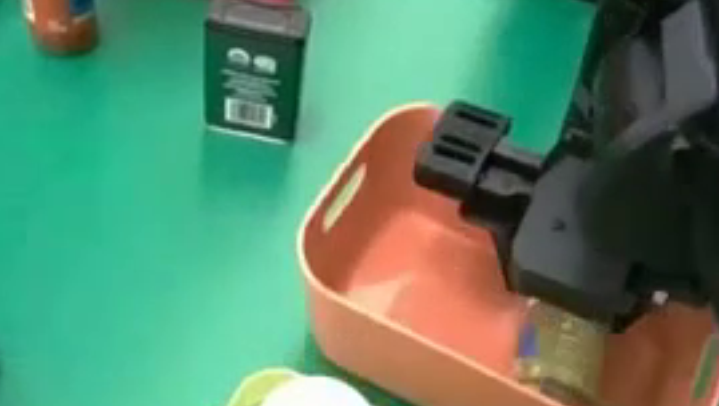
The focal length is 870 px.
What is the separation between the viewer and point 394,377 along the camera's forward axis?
1.398 feet

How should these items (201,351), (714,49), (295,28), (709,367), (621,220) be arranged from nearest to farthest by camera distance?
(714,49) < (621,220) < (709,367) < (201,351) < (295,28)

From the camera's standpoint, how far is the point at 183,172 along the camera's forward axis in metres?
0.54

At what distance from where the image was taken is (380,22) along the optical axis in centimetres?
66.2

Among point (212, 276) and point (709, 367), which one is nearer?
point (709, 367)

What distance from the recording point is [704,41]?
28.4cm

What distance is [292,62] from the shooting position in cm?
51.5

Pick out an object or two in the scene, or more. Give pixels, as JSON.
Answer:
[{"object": "orange bin", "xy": [394, 316]}]

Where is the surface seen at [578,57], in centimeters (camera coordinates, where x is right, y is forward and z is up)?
(16.2, 66.6, 10.6)

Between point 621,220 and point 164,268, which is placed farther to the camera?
point 164,268

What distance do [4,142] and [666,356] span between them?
0.41m

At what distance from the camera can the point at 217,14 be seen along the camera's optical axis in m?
0.51

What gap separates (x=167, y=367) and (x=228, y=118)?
0.18 meters

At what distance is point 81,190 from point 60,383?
132 millimetres

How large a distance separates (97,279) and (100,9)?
236mm

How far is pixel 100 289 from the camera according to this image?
1.557 feet

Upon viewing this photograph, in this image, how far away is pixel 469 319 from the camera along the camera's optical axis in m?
0.49

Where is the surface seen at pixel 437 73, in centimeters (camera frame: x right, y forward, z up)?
(5.4, 63.4, 9.0)
